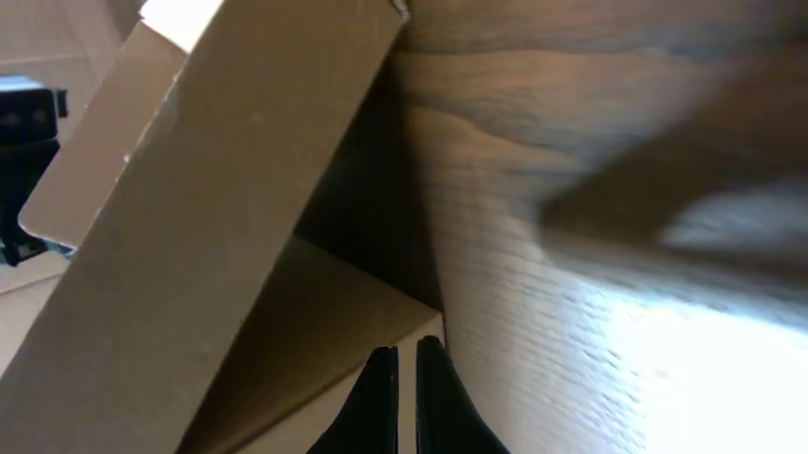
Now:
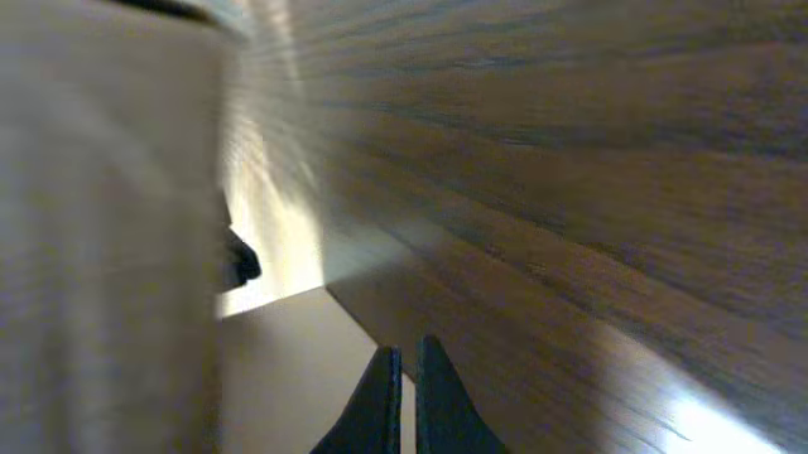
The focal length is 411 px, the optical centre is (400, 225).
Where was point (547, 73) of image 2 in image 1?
out of view
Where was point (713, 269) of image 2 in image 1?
[441, 29]
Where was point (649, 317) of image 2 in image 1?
[425, 86]
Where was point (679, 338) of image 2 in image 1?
[440, 92]
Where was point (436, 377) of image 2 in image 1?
on the gripper
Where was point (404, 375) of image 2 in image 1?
on the gripper
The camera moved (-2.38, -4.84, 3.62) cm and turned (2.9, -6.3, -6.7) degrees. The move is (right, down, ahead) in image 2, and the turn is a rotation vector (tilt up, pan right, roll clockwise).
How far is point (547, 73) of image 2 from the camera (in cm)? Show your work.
Match in image 1: out of view, so can't triangulate
Estimated depth ≈ 8.3 cm
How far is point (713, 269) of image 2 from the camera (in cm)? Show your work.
Match in image 1: (441, 29)
Lens distortion: small
Corrected for the turn = (441, 29) rotated by (-2.9, 6.3, 6.7) degrees = (507, 59)
Disparity in y = 59 − 269 = -210 px
Pixels from centre = 59 − 225 = -166 px
Depth = (focal length × move down − pixels from centre × move ahead) / disparity = (411 × (-4.84) − (-166) × 3.62) / (-210) = (-1989.24 − (-600.92)) / (-210) = -1388.32 / (-210) = 6.6 cm
